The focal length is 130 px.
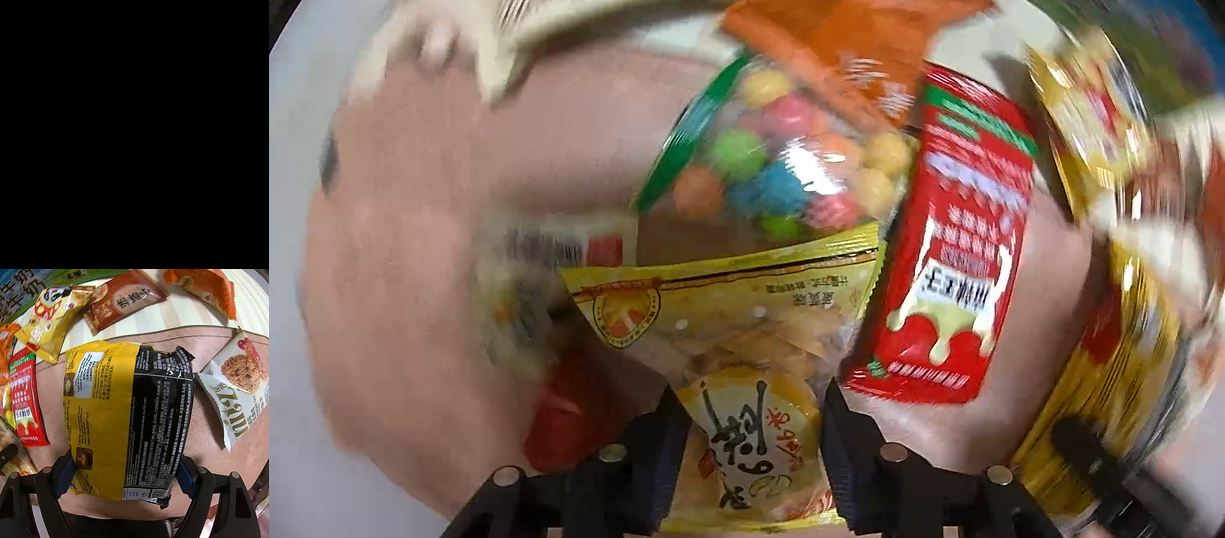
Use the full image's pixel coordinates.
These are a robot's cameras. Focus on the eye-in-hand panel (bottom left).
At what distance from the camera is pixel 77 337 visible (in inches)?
5.08

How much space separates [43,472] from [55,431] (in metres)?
0.10

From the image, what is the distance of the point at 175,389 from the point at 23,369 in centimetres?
20.3

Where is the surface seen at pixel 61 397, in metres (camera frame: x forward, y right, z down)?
(0.135, -0.087, -0.008)

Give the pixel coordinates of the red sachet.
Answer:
(23, 397)

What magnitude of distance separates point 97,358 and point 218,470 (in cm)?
17.7

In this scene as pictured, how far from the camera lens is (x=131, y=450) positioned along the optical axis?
0.243ft

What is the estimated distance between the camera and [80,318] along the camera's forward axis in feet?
0.42

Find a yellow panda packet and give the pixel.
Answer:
(52, 316)

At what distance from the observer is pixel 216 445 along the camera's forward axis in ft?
0.39

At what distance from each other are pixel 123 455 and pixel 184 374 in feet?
0.20

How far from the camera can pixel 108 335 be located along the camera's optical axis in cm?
12.6

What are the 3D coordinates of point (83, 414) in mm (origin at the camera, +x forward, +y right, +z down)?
(72, -30, 6)

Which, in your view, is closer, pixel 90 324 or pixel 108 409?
pixel 108 409

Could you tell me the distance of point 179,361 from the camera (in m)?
0.07

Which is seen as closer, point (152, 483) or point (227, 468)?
point (152, 483)

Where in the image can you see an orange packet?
(204,287)

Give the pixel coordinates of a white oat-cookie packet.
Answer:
[241, 389]

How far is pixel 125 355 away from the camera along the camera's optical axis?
2.86 inches

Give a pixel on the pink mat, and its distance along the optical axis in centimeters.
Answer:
(208, 347), 11.6 centimeters

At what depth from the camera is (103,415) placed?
72 millimetres

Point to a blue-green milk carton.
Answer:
(5,296)
